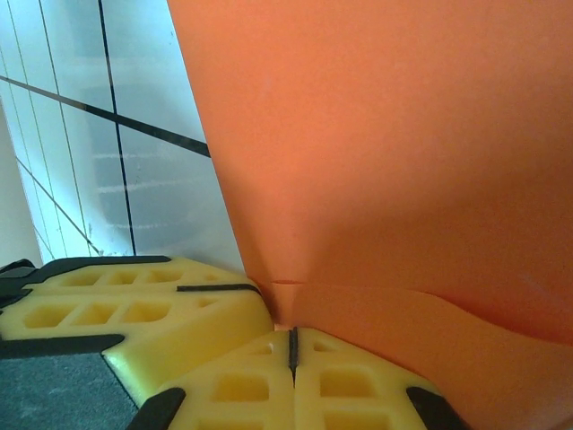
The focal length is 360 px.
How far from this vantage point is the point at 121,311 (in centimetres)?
8.7

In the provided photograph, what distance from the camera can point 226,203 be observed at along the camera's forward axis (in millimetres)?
106

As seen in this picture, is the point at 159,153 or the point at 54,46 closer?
the point at 159,153

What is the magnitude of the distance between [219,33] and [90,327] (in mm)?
77

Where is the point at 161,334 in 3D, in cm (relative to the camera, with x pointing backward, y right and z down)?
(-7.7, -2.7, 2.6)

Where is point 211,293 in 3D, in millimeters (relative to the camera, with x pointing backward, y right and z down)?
(-94, -20, 21)

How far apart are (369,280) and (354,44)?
4.5cm

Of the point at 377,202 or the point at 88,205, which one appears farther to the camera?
the point at 88,205

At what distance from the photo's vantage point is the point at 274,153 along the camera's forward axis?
84 millimetres

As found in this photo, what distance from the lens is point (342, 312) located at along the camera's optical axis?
81mm

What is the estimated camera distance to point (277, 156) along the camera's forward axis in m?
0.084

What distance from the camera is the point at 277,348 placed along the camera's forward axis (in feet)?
0.257

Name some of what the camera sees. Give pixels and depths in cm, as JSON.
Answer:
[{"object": "sheet", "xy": [403, 162], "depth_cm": 6.1}]

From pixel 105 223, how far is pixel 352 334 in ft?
0.610

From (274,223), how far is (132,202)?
0.106 m

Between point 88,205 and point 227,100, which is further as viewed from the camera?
point 88,205

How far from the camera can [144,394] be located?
0.074 meters

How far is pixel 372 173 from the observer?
0.217 feet
